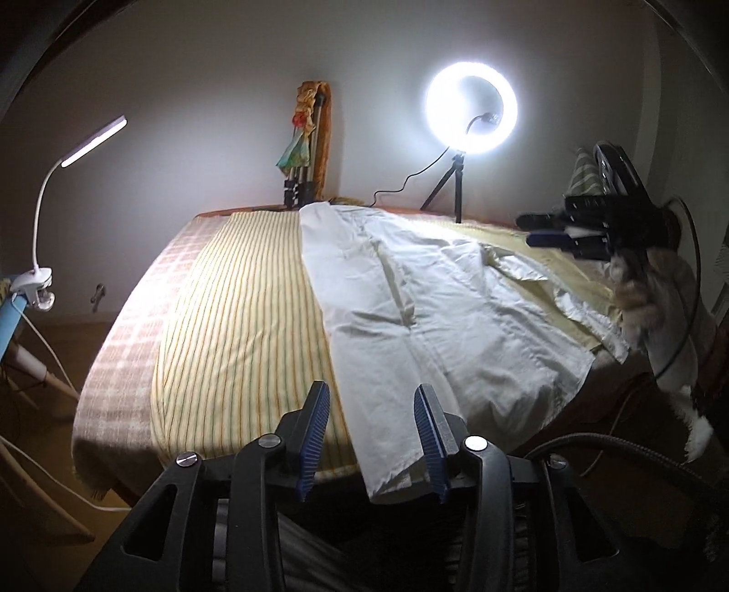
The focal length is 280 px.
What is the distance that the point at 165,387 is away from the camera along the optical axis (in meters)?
0.214

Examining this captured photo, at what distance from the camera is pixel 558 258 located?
2.095 ft

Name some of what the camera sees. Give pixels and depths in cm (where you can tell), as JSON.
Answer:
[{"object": "yellow striped cloth", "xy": [242, 310], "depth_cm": 32.0}, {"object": "white shirt", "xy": [433, 310], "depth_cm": 36.0}, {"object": "lit ring light", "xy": [435, 100]}, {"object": "clamp lamp", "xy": [91, 141]}, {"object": "small tripod", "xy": [459, 186], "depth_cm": 68.7}]

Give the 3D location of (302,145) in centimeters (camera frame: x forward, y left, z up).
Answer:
(54.9, 15.0, 38.6)

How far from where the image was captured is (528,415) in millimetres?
249

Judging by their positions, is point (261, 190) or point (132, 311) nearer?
point (132, 311)

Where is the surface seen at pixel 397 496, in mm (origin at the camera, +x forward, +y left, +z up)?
(172, -22, -135)

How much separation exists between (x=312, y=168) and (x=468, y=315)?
1.665 ft

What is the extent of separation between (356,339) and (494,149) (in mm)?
783

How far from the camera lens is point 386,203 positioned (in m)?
0.758

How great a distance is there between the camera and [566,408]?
0.946 ft

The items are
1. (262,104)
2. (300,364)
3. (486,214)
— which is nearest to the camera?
(300,364)

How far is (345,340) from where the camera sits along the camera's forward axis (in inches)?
11.09

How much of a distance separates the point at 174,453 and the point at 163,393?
0.218ft

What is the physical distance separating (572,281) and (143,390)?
2.653 ft

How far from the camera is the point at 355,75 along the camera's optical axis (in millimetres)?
505

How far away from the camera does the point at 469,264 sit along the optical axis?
17.75 inches

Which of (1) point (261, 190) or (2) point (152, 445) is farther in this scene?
(1) point (261, 190)
